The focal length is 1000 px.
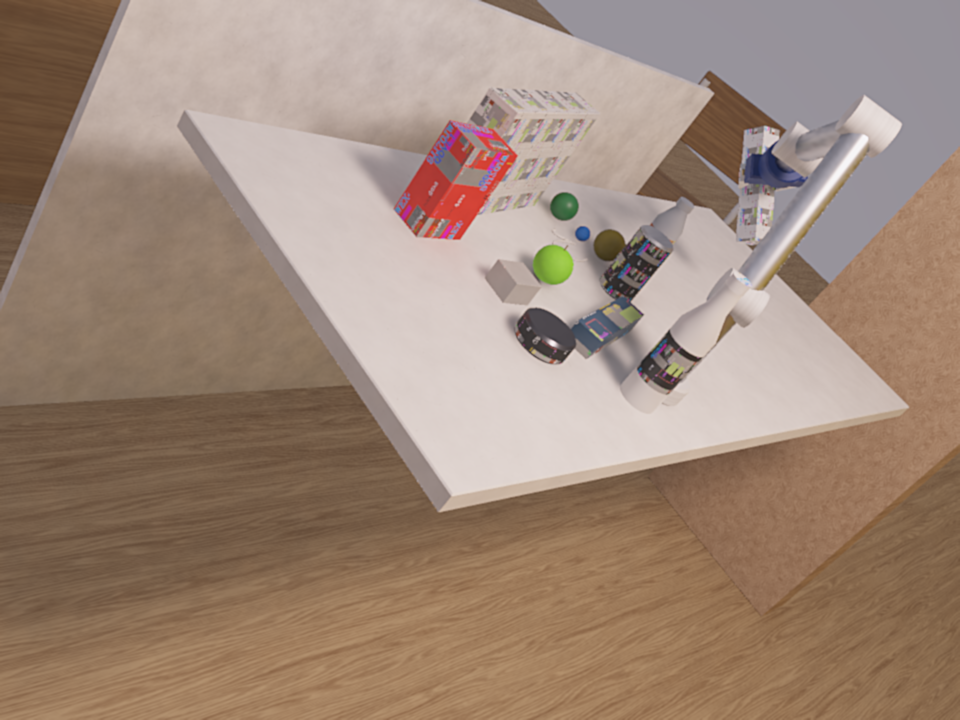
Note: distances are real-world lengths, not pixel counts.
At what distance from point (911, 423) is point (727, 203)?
3661 mm

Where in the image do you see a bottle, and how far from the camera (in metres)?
(681,348), 1.352 metres

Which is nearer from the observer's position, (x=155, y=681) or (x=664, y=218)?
(x=155, y=681)

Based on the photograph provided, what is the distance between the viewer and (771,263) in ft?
4.517

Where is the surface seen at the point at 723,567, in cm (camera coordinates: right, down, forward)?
(68.5, 58.4, 281.4)

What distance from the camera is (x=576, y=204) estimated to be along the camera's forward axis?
69.39 inches

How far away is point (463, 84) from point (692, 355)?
0.809 m

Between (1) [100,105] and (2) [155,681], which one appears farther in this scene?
(2) [155,681]

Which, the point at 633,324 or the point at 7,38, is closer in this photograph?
the point at 633,324

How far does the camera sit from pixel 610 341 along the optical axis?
149.5 centimetres

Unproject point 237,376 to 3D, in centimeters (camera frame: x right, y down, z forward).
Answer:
(-52.7, 3.6, 217.5)

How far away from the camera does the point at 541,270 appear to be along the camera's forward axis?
152.2cm

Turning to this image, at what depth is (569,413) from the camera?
1289 millimetres

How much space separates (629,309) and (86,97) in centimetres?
86.8

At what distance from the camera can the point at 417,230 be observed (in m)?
1.414

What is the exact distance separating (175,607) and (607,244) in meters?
0.969

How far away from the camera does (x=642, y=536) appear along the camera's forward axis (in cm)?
271.2

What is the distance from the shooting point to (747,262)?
1391 millimetres
